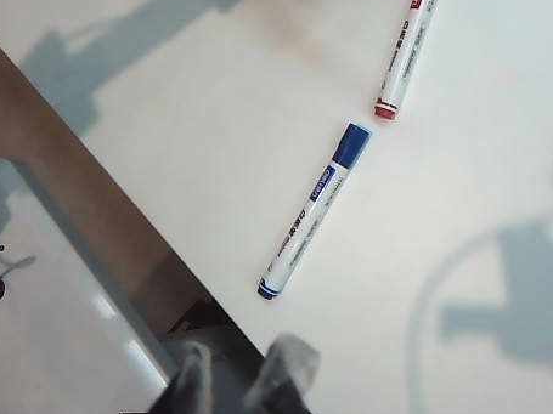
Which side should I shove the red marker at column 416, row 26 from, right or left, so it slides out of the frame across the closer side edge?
Left
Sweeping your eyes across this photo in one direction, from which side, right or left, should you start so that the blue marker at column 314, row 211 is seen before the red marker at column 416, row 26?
Left
